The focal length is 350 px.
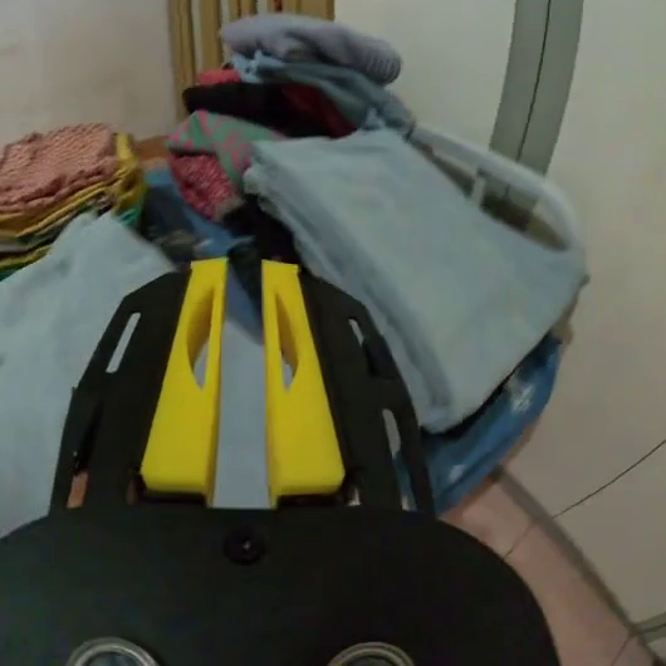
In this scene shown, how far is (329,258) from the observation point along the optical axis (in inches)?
16.47

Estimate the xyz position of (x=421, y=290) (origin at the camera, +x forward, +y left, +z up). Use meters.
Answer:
(0.378, -0.095, 0.042)

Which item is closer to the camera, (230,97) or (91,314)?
(91,314)

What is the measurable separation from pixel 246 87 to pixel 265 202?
39.2 cm

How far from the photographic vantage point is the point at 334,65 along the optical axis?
0.543 m

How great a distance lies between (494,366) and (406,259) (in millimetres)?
151

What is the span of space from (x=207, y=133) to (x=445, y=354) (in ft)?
2.276

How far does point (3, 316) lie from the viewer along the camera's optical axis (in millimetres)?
299

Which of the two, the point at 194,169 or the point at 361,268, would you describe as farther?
the point at 194,169

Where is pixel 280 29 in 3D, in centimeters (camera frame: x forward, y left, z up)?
(48.1, 6.5, 53.7)

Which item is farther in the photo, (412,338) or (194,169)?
(194,169)

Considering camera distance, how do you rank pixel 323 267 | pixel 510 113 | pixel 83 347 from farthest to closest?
pixel 510 113 → pixel 323 267 → pixel 83 347

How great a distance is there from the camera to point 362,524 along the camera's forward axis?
5.6cm

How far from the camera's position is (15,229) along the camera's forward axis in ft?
1.315

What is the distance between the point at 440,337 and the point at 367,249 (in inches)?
4.86

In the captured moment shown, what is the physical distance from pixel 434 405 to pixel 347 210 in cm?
24.2

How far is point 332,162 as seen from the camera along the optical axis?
1.541 ft

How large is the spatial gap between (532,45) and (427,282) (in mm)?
537

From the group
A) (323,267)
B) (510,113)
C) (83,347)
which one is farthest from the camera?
(510,113)

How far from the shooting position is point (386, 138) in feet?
1.873

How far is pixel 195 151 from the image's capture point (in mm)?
719

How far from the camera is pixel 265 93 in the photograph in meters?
0.631

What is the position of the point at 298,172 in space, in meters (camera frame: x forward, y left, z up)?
(0.427, 0.039, 0.205)
